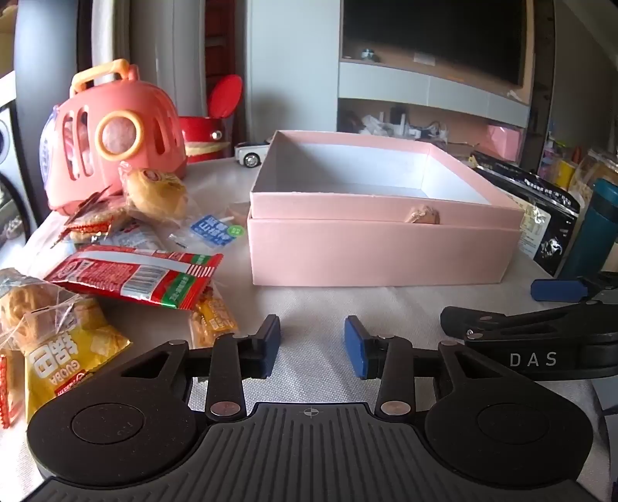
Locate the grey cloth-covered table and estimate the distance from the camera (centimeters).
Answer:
(309, 301), 19.0 centimeters

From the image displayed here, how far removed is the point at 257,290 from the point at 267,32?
4.526 feet

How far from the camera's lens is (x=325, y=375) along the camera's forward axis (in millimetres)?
144

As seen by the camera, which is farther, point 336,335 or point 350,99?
point 350,99

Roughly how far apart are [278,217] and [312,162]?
0.641ft

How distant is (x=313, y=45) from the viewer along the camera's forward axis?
1139 mm

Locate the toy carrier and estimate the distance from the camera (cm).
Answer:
(112, 135), 25.0 cm

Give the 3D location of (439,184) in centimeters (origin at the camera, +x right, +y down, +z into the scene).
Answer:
(15.2, -8.3, 31.0)

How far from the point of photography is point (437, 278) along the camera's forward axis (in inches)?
7.89

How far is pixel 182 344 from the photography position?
87 mm

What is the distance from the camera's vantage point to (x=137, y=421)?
0.162 ft

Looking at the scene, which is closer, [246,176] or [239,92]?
[246,176]

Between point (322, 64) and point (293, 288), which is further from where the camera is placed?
point (322, 64)

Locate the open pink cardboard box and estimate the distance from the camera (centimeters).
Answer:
[379, 247], 18.2 centimeters

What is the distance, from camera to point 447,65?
146.2cm

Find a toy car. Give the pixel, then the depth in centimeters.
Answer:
(251, 153), 40.5 centimeters

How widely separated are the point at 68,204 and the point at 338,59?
1386 millimetres

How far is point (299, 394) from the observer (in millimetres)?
134

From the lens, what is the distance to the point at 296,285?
0.657 ft

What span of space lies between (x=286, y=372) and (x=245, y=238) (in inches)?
5.29

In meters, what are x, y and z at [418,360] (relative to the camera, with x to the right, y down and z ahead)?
(0.035, 0.034, 0.085)
